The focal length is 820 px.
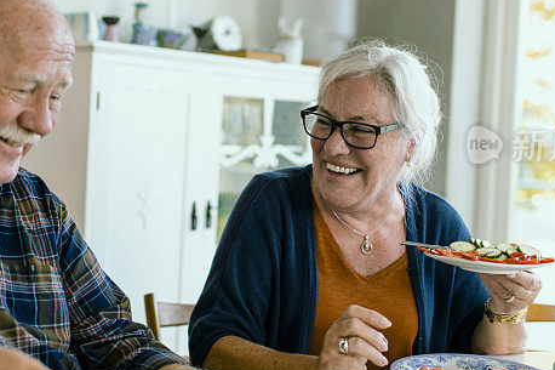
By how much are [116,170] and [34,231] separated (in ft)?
4.69

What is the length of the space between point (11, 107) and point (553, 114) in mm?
2804

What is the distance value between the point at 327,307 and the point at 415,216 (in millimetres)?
307

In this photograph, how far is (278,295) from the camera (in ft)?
5.29

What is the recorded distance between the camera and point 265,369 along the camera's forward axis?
1.41 metres

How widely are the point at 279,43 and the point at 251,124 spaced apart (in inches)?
18.3

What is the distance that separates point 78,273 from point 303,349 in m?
0.47

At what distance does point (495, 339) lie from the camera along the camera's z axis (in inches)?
62.2

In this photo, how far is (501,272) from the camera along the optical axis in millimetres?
1361

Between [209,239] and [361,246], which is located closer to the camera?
[361,246]

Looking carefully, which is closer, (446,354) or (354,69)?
(446,354)

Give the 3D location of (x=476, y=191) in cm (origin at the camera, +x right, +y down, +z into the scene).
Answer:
(88, 3, 368)

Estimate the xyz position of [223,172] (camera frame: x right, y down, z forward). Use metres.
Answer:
(-0.20, -0.05, 3.12)

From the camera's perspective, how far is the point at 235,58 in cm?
307

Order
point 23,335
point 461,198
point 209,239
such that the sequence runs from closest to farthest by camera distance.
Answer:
1. point 23,335
2. point 209,239
3. point 461,198

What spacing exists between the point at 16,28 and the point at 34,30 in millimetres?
26

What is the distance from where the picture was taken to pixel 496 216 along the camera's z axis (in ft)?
12.0

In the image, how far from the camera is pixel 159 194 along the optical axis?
2.87 metres

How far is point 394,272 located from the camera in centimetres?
166

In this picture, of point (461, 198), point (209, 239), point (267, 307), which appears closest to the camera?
point (267, 307)

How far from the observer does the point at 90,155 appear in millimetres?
2619

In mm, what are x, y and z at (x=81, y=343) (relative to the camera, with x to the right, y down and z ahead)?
(-322, 261, 1358)

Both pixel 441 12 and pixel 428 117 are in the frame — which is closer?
pixel 428 117
